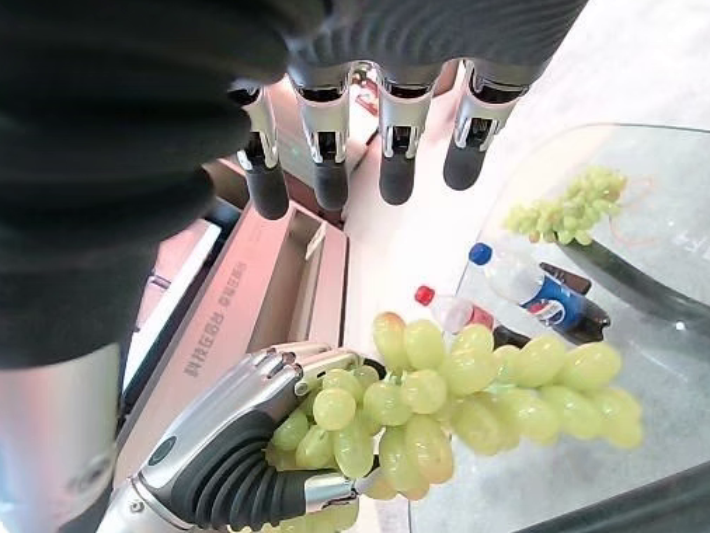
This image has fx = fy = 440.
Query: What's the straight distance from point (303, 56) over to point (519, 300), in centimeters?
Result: 53.0
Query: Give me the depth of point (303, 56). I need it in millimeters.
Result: 100
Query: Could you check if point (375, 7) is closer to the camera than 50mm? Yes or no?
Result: no
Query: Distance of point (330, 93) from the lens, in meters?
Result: 0.136
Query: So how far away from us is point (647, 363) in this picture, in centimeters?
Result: 52.4
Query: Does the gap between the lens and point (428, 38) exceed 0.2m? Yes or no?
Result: no
